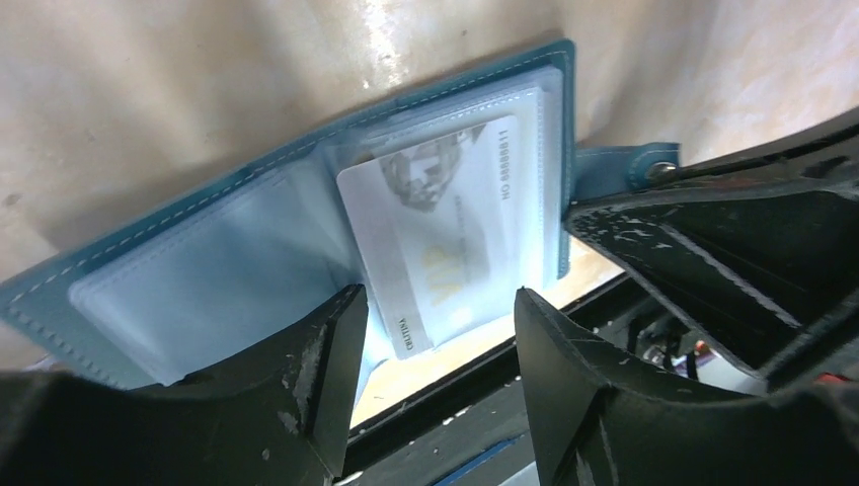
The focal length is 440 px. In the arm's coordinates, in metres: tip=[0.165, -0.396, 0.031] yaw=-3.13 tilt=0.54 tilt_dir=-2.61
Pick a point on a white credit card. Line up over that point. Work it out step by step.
White credit card: at (427, 196)
Where the gripper would land: (423, 282)
Error right in the image ≈ 0.002 m
Error up in the image ≈ 0.034 m
Image right, in the arm's axes = (cos(yaw), sin(yaw)) = (cos(-3.13), sin(-3.13)) = (-1.000, -0.012)
Image up, in the arm's axes = (-sin(yaw), cos(yaw)) = (0.012, -1.000)
Move = error right × image right + error up × image up = 0.002 × (-1.000, -0.012) + 0.034 × (0.012, -1.000) = (-0.002, -0.034) m
New position = tip + move = (0.165, -0.396) + (-0.002, -0.034) = (0.163, -0.430) m
Length of the move = √((-0.002)² + (-0.034)²) = 0.034 m
Lined up already (within 0.02 m)? 0.034 ≥ 0.02, so no
